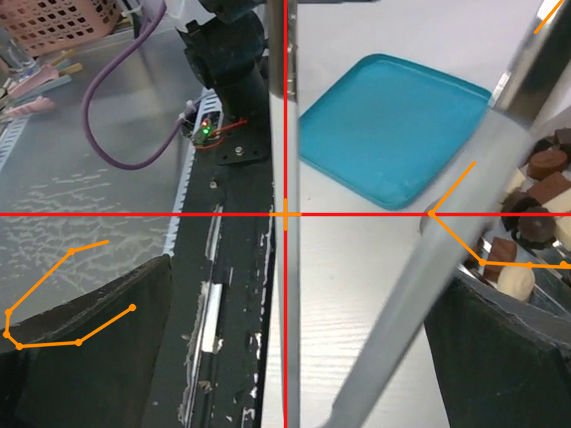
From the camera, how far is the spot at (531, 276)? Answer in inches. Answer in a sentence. Relative to the camera, the spot at (531, 276) sits at a depth of 13.2 inches.
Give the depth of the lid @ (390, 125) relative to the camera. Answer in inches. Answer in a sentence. The distance between the lens and the lid @ (390, 125) is 19.3 inches.
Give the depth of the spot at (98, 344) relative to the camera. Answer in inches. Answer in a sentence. The camera is separated from the spot at (98, 344) by 3.7 inches.
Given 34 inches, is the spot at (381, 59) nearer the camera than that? Yes
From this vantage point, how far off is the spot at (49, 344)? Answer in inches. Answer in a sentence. The image puts the spot at (49, 344) at a depth of 3.1 inches.
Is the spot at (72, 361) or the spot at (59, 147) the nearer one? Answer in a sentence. The nearer to the camera, of the spot at (72, 361) and the spot at (59, 147), is the spot at (72, 361).
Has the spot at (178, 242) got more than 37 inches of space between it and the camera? No
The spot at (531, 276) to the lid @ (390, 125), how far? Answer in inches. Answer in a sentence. The direct distance between the spot at (531, 276) and the lid @ (390, 125) works out to 9.0 inches.
